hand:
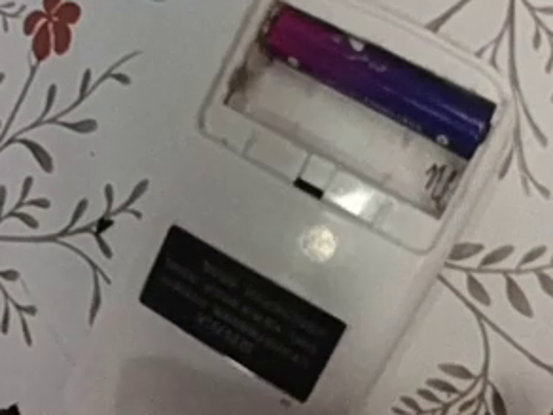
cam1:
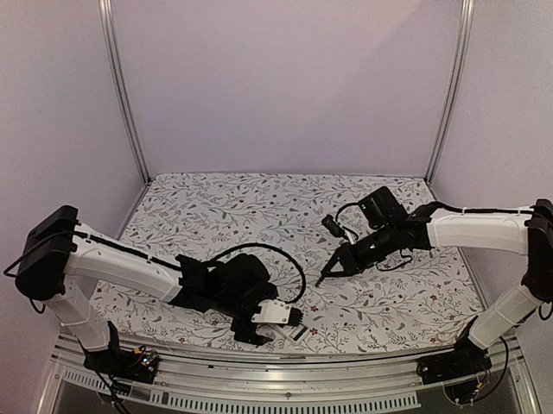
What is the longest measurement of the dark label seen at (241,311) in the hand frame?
I'd put the dark label seen at (241,311) in the hand frame at 3.7 centimeters.
